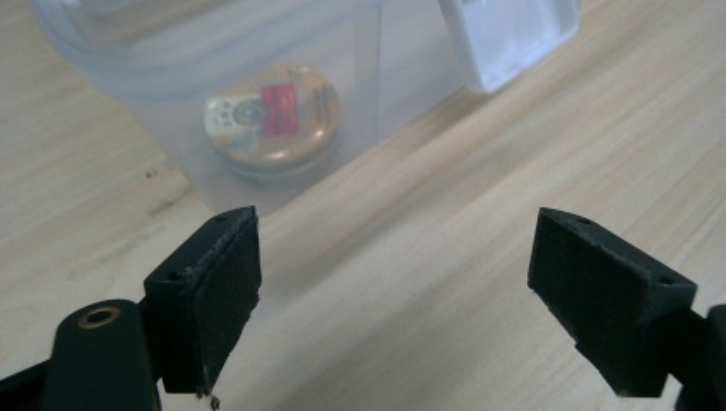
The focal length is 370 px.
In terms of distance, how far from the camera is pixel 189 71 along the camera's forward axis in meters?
0.25

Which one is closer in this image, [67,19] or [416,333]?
[416,333]

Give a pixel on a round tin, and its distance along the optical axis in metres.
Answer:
[274,117], 0.193 metres

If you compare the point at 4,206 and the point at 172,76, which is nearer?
the point at 4,206

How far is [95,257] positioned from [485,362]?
7.71 inches

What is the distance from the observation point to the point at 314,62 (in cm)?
24.9

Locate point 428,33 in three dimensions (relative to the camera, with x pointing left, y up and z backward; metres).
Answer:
(-0.046, 0.122, -0.261)

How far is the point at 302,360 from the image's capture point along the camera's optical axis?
164mm

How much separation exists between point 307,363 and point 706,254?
0.20 meters

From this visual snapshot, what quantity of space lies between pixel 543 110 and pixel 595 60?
0.06 m

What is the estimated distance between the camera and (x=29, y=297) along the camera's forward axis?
17.9 centimetres

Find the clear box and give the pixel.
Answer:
[214,95]

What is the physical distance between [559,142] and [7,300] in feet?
0.98

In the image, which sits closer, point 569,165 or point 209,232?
point 209,232

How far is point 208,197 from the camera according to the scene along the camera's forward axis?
0.663 feet

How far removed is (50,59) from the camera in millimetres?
256

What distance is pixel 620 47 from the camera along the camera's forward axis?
9.94 inches

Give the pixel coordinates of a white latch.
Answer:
(512, 40)

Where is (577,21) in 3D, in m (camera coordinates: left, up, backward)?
(-0.103, 0.089, -0.177)

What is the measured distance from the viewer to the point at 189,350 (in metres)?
0.07
